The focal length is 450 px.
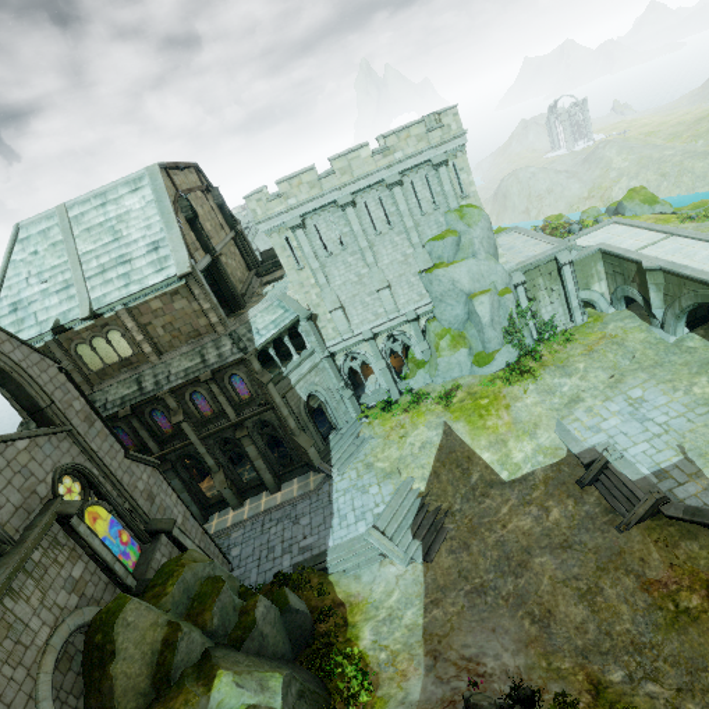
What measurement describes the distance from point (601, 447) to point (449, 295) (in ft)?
40.7

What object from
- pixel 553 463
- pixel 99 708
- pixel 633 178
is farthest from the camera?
pixel 633 178

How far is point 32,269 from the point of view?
2679 centimetres

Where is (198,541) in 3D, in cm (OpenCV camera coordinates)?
(-796, 952, 2429)

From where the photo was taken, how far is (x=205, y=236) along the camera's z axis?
29.1 m

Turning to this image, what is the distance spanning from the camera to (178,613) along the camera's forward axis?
1704cm

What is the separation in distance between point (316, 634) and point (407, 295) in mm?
19346

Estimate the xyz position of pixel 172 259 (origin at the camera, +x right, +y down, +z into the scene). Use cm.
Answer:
(-1015, -541, 2541)

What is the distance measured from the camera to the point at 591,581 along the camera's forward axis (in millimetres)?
18118

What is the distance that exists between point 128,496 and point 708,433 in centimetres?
2632

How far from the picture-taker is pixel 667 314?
2555 cm

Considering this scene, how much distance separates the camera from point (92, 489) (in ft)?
62.7

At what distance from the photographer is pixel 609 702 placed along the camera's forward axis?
1494 centimetres

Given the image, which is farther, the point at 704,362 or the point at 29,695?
the point at 704,362

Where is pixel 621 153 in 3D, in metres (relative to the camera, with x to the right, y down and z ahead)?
(45.73, -34.37, 71.16)

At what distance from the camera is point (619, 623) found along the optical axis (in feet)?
54.9

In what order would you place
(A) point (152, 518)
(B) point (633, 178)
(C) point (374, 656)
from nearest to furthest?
(C) point (374, 656)
(A) point (152, 518)
(B) point (633, 178)

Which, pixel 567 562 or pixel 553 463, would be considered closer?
pixel 567 562

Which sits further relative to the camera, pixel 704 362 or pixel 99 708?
pixel 704 362

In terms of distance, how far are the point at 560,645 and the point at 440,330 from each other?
18385 mm

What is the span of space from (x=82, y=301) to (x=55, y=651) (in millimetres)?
17328

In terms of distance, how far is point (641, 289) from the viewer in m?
27.2

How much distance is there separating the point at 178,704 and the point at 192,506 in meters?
16.3
